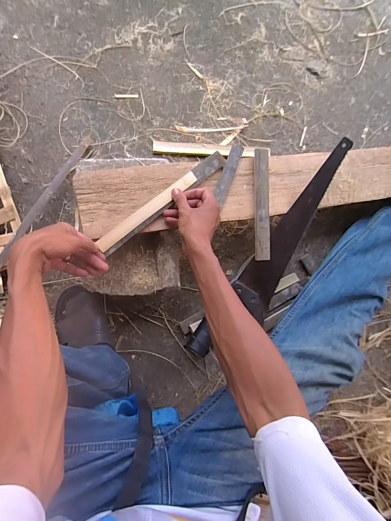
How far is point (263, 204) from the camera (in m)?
0.57
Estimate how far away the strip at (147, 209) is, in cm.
50.8
